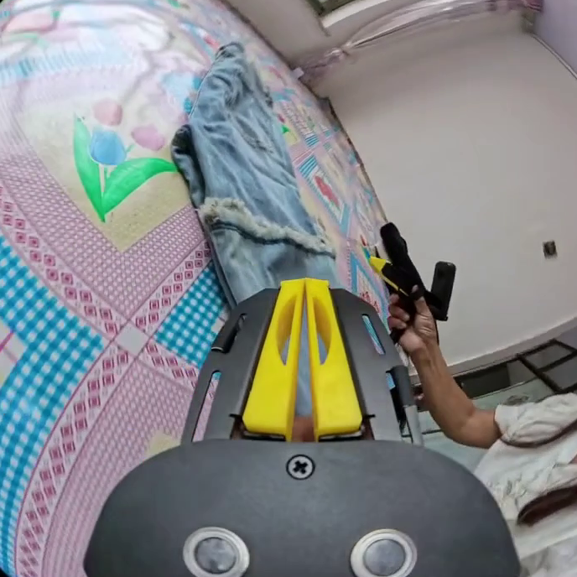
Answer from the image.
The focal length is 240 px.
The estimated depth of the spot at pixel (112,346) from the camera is 13.9 centimeters.
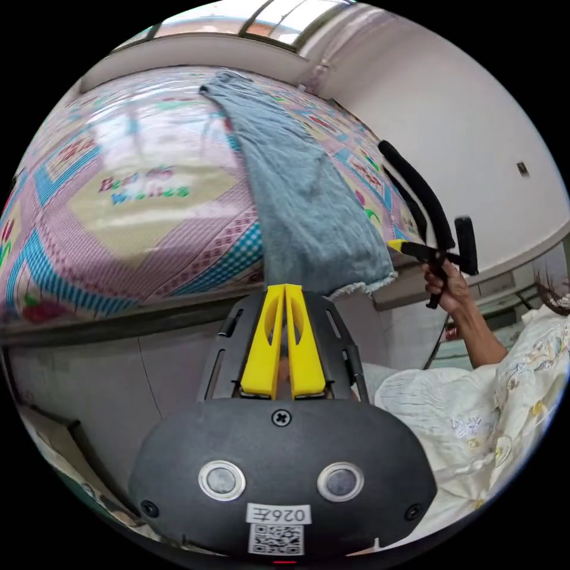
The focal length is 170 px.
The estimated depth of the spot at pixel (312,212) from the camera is 23.5 centimeters.
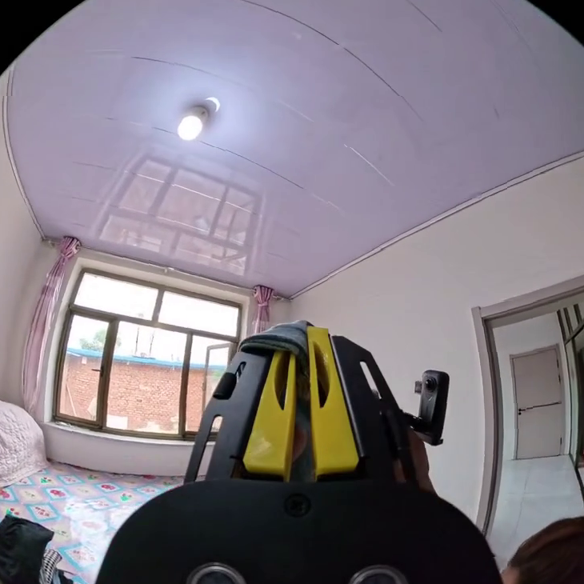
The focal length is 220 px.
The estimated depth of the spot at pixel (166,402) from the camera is 233.1 centimeters.
